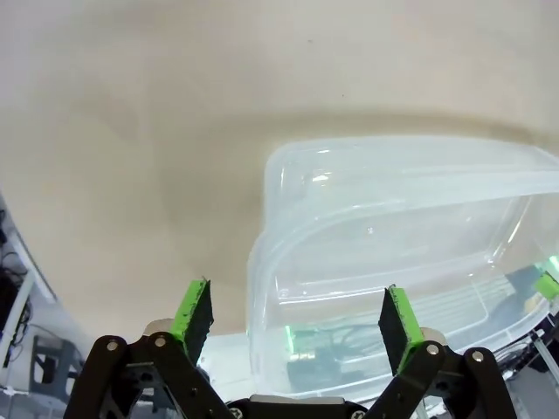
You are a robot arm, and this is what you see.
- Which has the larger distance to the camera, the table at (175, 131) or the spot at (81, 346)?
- The spot at (81, 346) is deeper.
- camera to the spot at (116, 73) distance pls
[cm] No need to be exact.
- Looks like 15 centimetres.
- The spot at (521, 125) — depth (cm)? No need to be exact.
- 22 centimetres.
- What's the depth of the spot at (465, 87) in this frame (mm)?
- It's roughly 193 millimetres from the lens.
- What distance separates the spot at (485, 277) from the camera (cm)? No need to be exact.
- Its depth is about 34 centimetres.
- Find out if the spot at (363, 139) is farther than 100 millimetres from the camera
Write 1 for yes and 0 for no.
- 1
